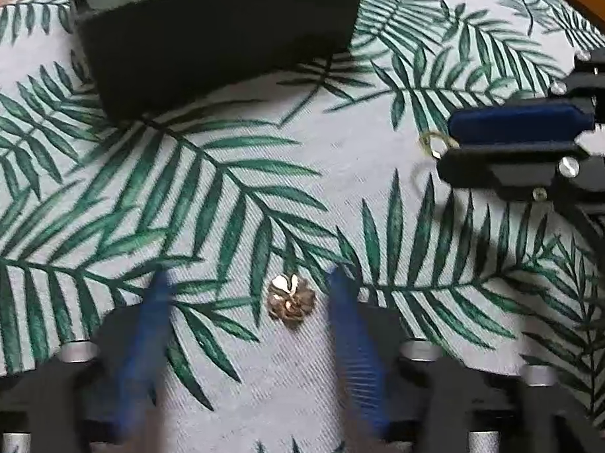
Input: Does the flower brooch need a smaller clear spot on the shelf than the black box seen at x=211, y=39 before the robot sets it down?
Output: Yes.
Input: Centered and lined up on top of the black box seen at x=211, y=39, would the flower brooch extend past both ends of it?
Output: No.
